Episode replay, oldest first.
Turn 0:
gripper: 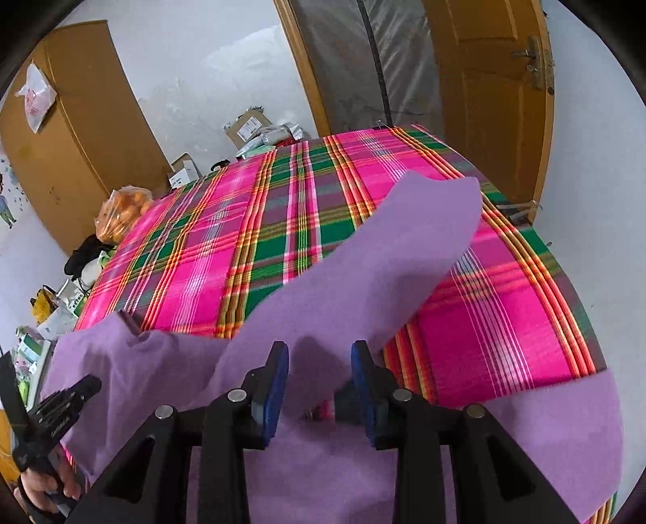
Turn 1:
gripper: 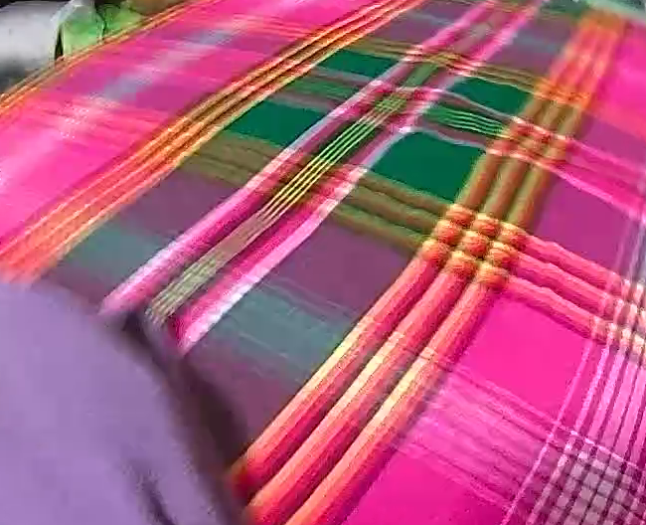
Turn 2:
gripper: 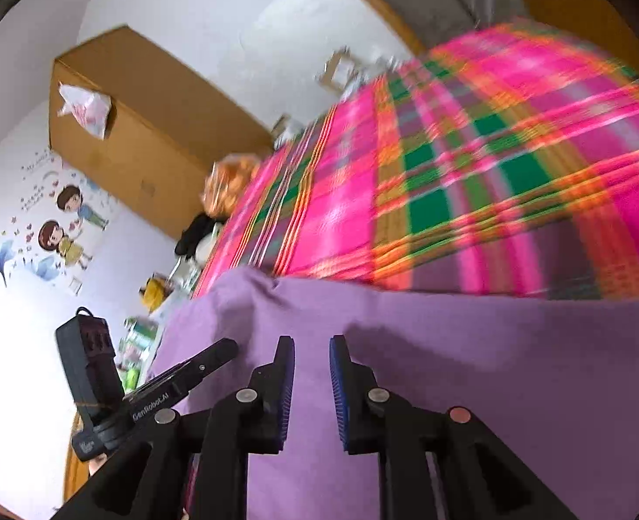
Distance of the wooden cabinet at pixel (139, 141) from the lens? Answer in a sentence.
Its depth is about 0.997 meters.
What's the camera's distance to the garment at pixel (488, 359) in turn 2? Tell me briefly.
Approximately 0.092 meters.
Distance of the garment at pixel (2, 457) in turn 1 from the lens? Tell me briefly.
Looks like 0.135 meters.
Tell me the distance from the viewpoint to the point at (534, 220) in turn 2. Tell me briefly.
Approximately 0.113 meters.
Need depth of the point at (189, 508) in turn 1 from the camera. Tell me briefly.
0.124 meters, roughly.
